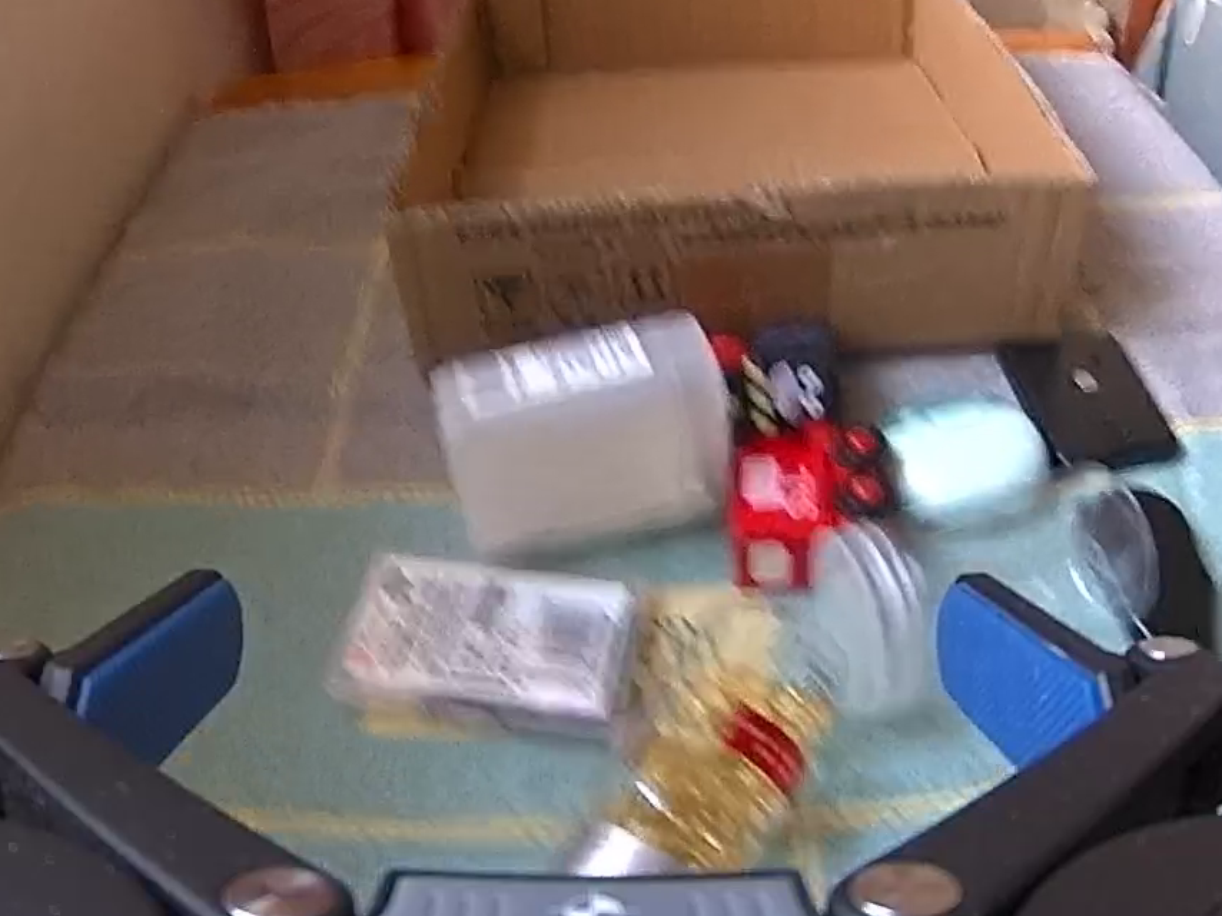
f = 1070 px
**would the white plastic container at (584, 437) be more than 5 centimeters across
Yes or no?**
Yes

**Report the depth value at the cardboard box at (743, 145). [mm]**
503 millimeters

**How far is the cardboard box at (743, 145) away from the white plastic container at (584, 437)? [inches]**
9.5 inches

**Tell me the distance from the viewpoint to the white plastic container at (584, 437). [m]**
0.308 meters

